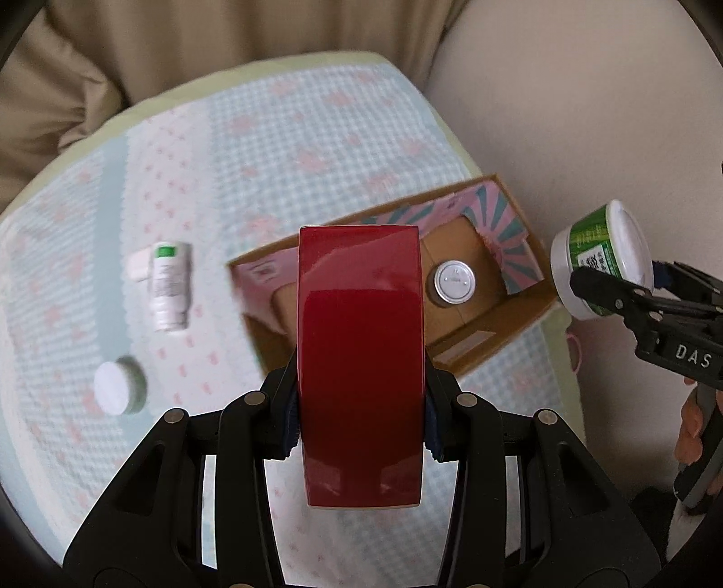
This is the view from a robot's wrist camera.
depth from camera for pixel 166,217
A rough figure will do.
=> I'd say 34 cm.
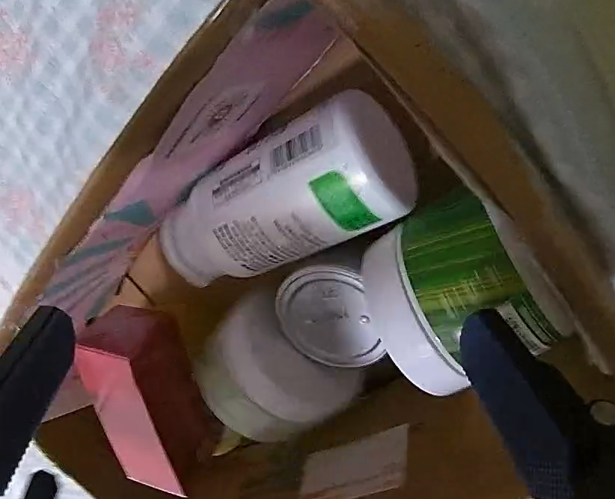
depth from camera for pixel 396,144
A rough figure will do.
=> I'd say 16 cm.
